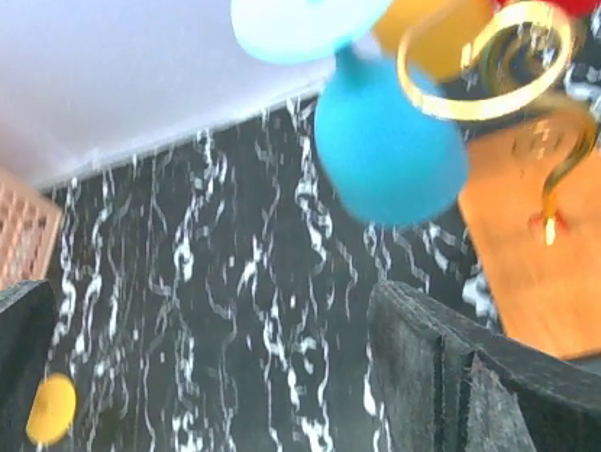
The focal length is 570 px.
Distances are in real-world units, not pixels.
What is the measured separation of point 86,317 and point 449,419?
63.3 centimetres

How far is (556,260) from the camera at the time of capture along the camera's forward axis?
18.72 inches

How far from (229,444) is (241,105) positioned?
15.83 inches

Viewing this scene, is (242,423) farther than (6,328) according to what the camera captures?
Yes

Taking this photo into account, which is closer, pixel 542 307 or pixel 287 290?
pixel 542 307

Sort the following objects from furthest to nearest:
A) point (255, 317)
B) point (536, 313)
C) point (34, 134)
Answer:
point (34, 134), point (255, 317), point (536, 313)

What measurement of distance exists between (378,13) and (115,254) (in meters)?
0.545

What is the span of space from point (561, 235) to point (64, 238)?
58.7 cm

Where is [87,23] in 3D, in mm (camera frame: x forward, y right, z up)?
(614, -238, 226)

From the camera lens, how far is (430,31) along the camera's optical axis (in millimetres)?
382

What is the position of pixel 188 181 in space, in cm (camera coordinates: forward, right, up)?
(69.7, -13.9, 5.5)

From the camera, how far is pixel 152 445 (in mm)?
553

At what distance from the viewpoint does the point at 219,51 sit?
66.2 cm

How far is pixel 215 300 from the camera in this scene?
604 millimetres

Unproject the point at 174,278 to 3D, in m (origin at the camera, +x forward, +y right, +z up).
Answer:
(0.638, -0.144, -0.060)

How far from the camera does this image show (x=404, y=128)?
0.986ft

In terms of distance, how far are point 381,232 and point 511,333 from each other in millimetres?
156

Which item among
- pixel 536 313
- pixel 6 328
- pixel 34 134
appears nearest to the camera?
pixel 6 328

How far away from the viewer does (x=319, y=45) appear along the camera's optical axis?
22.6cm

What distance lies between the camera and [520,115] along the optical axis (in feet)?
1.852

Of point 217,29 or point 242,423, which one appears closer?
point 242,423

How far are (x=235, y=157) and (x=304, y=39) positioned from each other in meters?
0.467

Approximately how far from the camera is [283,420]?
517mm
